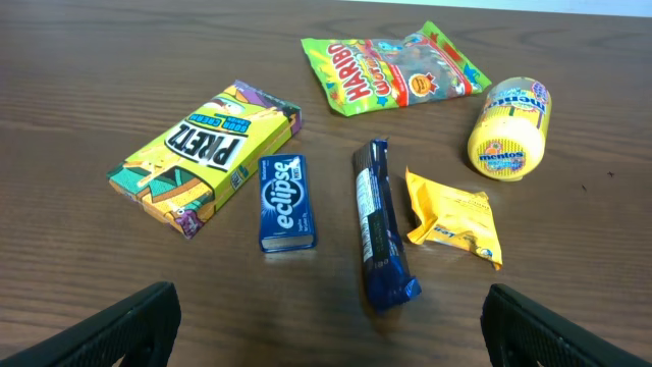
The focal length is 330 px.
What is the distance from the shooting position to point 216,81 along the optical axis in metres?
0.379

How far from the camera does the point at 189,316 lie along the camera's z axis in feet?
0.689

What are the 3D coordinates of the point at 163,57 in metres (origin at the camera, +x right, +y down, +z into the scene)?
(-0.204, -0.157, 0.408)

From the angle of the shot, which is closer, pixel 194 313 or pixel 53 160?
pixel 194 313

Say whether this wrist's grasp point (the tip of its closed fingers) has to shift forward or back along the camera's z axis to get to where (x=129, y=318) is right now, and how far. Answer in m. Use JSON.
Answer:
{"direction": "back", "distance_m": 0.022}

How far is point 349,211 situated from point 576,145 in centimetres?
24.6

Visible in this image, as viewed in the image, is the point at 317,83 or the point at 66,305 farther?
the point at 317,83

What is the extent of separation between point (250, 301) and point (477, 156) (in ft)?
0.700

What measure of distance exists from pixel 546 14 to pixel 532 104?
0.381 meters

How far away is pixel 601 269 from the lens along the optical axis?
239 mm

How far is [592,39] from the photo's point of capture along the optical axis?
48.1 cm

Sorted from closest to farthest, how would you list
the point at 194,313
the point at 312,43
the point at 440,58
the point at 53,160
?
1. the point at 194,313
2. the point at 53,160
3. the point at 440,58
4. the point at 312,43

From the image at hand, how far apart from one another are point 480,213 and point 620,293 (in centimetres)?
11.2

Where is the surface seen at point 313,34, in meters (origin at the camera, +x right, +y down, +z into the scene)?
(-0.021, -0.209, 0.461)

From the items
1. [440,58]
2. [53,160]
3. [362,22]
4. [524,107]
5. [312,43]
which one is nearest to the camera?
[524,107]

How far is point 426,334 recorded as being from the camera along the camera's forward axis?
0.678 ft

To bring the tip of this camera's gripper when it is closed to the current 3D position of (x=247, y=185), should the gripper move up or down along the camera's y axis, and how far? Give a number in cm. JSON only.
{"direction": "up", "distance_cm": 3.3}

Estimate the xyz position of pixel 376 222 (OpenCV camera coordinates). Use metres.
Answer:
(0.033, 0.027, 0.229)

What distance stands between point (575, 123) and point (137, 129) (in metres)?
0.451

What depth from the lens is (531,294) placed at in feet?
0.742

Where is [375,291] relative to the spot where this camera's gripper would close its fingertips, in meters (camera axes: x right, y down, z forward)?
(0.031, 0.034, 0.114)

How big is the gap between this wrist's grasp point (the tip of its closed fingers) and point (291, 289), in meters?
0.136

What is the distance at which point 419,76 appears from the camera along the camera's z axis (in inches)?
13.91

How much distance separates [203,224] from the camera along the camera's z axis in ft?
0.817

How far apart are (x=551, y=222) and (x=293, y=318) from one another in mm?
216

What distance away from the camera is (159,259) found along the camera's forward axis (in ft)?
0.769
